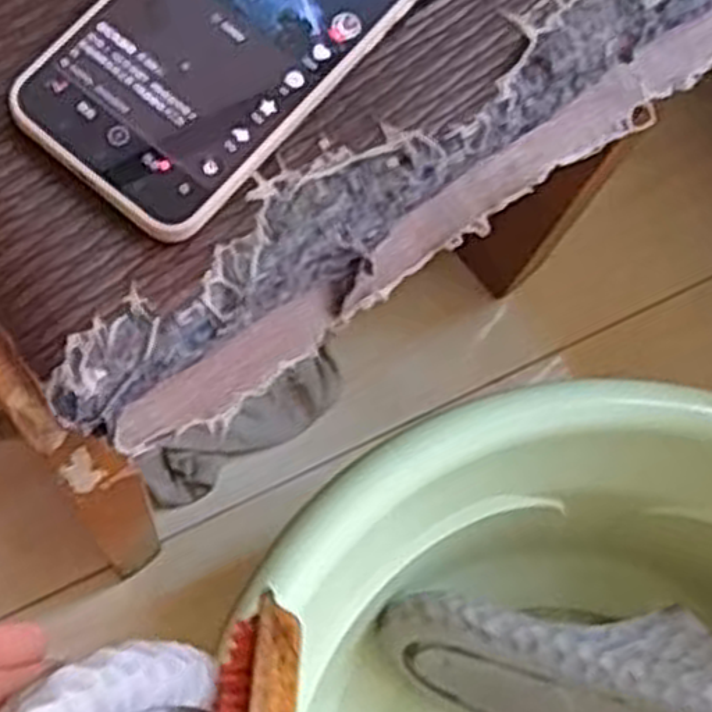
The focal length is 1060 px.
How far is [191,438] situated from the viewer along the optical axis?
0.714m

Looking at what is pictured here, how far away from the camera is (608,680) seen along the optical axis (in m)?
0.611

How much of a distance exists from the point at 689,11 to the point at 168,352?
0.776 feet

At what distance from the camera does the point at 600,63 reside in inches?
15.68

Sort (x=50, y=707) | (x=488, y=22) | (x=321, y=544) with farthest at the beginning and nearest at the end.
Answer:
(x=321, y=544)
(x=488, y=22)
(x=50, y=707)

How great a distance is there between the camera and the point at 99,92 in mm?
343

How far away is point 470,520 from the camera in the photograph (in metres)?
0.636

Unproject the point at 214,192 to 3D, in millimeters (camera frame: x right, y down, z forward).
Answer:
(-46, -53, 338)

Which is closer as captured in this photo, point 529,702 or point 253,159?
point 253,159

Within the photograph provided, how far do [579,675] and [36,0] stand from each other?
460mm

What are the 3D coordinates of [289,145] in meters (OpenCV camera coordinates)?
(-0.023, -0.072, 0.358)

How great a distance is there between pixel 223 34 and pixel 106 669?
212 mm

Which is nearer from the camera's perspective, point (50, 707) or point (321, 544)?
point (50, 707)

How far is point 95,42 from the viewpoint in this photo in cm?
34.7

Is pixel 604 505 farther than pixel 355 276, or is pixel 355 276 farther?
pixel 604 505

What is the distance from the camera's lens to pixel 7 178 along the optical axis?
1.106ft

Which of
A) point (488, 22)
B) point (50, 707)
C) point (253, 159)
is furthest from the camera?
point (488, 22)

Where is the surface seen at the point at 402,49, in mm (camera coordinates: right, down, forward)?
(16, -108, 373)

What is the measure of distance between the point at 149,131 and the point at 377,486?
0.291 m

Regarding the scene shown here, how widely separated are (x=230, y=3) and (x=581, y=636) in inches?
16.68

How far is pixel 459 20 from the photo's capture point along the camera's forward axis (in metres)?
0.381

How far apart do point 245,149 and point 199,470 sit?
1.343ft

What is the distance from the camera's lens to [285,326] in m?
0.374
